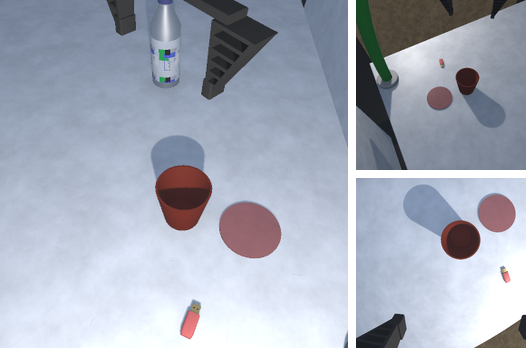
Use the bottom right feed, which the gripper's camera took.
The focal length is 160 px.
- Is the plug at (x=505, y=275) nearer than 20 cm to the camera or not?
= No.
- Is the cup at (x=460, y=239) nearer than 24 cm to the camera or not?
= No.
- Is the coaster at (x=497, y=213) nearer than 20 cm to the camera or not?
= No.
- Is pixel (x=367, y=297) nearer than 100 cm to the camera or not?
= Yes.
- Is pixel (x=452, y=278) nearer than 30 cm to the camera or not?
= No.
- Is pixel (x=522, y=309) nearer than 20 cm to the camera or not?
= No.
